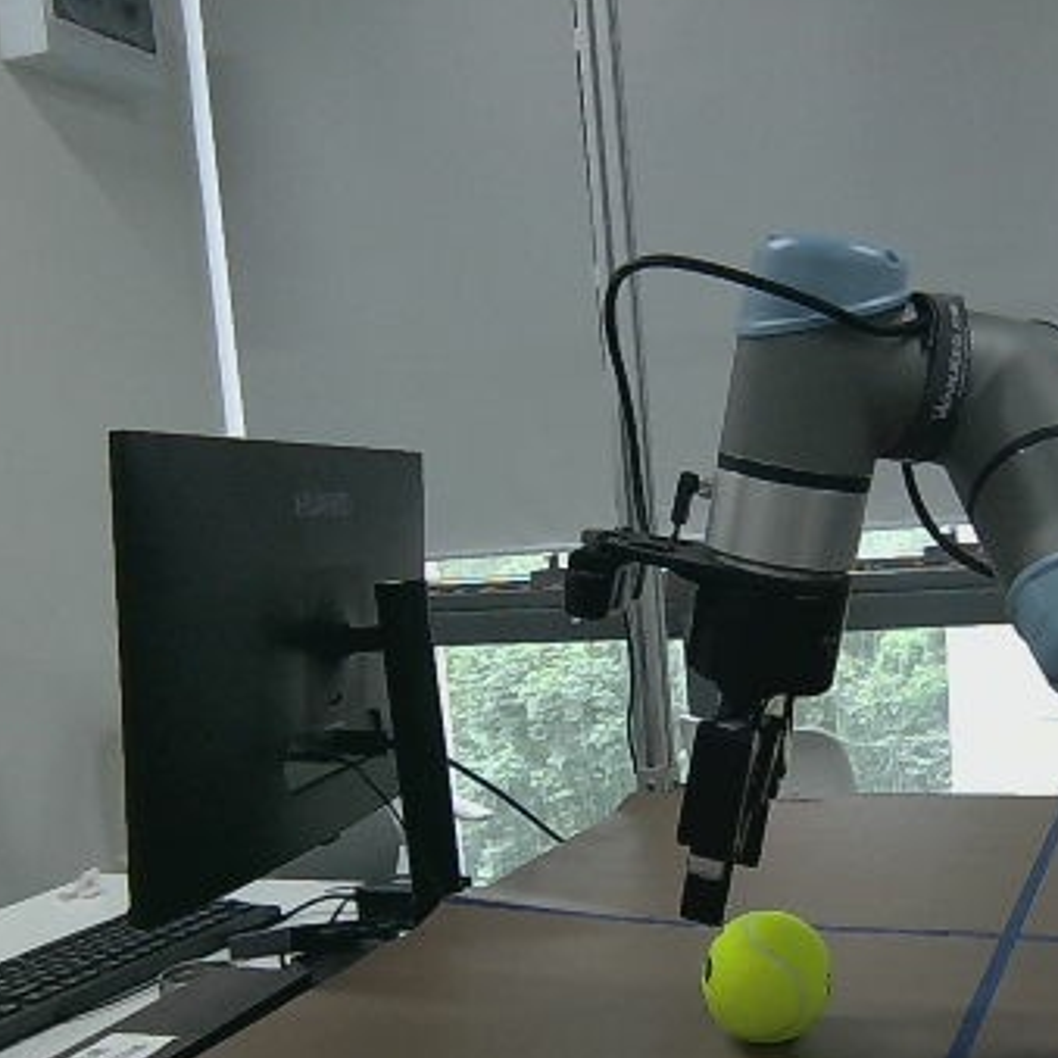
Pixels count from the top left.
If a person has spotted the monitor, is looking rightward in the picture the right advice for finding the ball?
yes
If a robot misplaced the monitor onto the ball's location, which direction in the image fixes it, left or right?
left
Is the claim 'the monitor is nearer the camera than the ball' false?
yes
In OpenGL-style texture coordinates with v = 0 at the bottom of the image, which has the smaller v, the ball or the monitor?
the ball
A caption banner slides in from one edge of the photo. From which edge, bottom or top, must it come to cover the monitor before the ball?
top
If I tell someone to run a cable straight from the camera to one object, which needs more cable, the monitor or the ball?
the monitor
